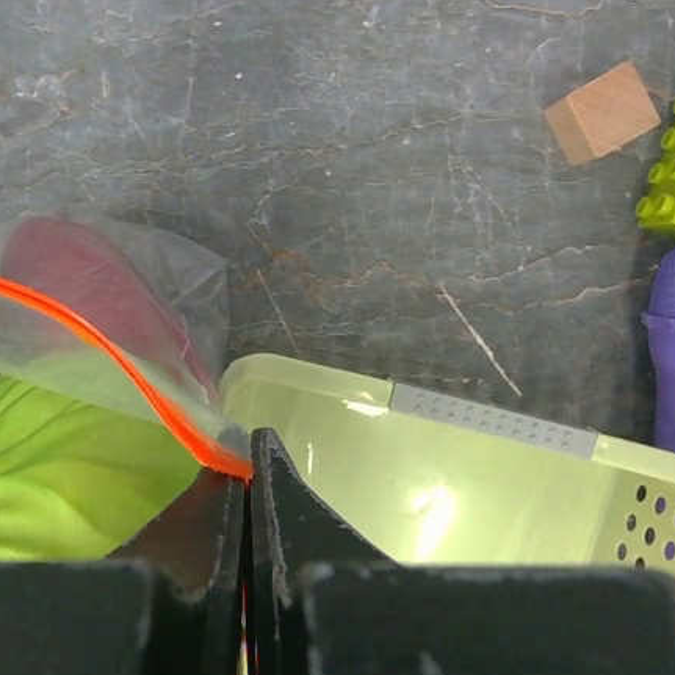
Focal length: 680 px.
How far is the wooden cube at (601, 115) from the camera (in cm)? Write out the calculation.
Actual size: about 3.1 cm
Edges: (584, 85), (620, 149)
Size in the image = sqrt((620 - 584)^2 + (149 - 85)^2) = 73 px
Depth = focal length * actual size / size in the image = 680 * 3.1 / 73 = 28.9 cm
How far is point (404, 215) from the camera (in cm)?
32.7
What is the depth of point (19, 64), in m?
0.329
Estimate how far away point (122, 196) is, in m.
0.334
